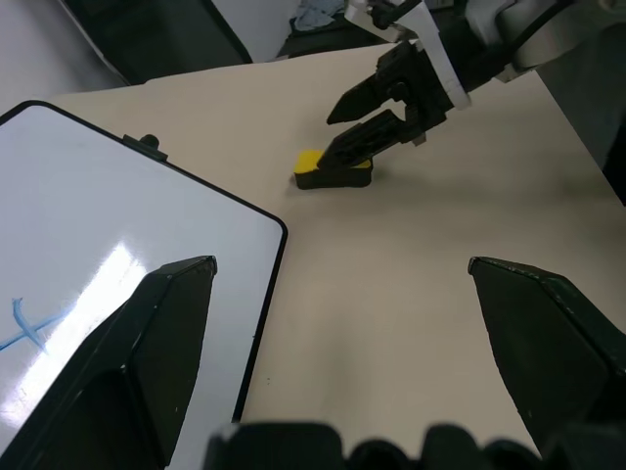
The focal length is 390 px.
| farther from lens, the spot at [437, 92] or the spot at [127, 239] | the spot at [437, 92] |
| the spot at [320, 318] depth | 245 mm |
| distance camera to the spot at [304, 321] | 244 mm |
| depth at the spot at [249, 320] | 236 mm |
| depth at the spot at [355, 334] | 233 mm |
| the spot at [161, 192] depth | 262 mm |
